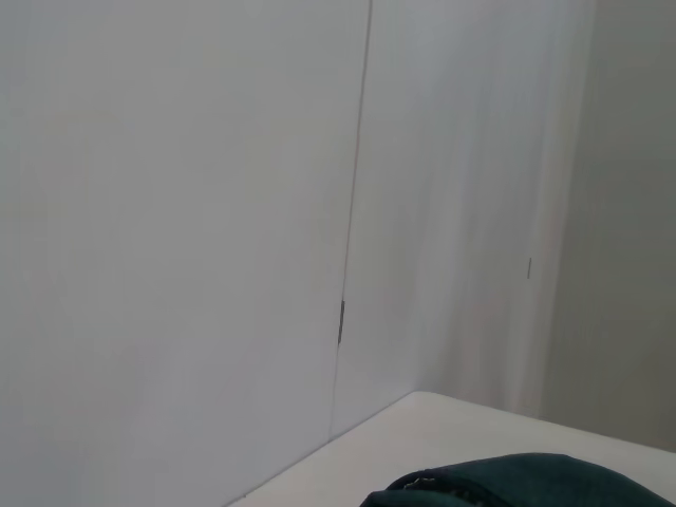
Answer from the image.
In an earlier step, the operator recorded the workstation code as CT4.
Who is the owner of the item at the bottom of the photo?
The photo does not indicate who owns that item, so I cannot tell.
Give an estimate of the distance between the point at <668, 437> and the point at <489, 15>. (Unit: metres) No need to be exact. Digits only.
1.15
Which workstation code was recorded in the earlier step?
Workstation code CT4.
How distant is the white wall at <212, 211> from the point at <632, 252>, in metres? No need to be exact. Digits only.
1.34
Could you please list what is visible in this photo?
Visible are a dark green fabric-like item, a flat white surface, and white and grey upright panels with a thin seam.
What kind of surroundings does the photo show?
The photo shows a plain, pale surface bordered by upright white and greyish panels.
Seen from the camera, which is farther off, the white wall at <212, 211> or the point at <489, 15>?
point at <489, 15>
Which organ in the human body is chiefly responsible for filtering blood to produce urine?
The kidneys are chiefly responsible for filtering blood to produce urine.
